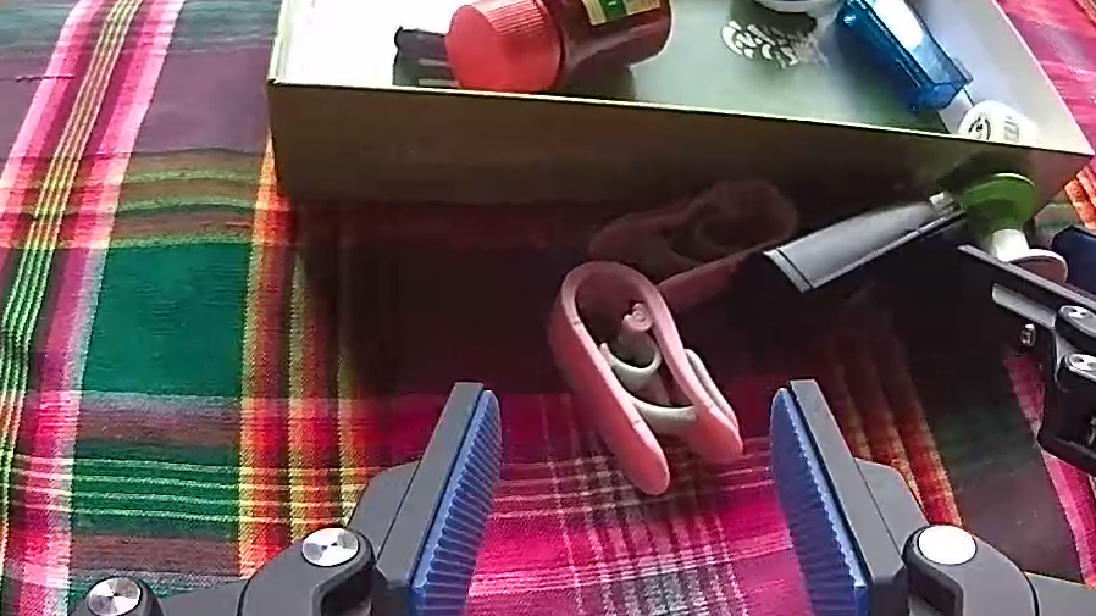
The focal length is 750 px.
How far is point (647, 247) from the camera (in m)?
0.168
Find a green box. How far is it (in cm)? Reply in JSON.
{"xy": [356, 131], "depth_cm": 14.8}
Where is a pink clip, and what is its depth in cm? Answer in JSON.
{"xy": [627, 367], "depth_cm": 14.7}
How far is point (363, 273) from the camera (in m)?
0.160
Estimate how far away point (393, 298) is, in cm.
15.8
